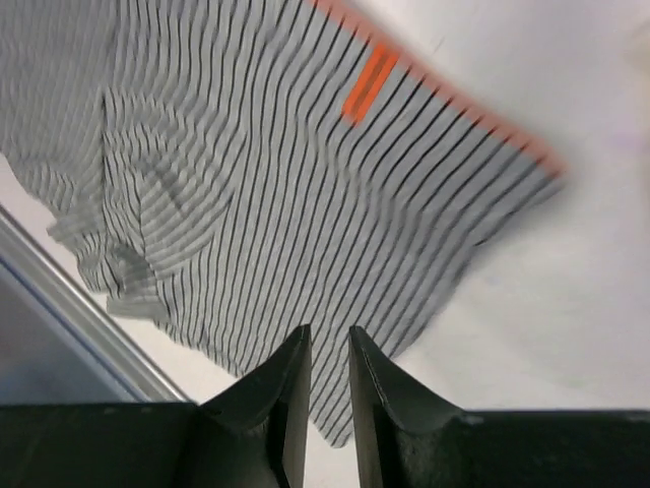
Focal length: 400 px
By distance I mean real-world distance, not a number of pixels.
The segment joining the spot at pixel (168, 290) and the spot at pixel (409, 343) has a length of 179 millimeters.
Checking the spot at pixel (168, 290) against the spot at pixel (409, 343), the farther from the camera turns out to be the spot at pixel (168, 290).
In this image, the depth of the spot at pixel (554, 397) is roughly 191 millimeters.
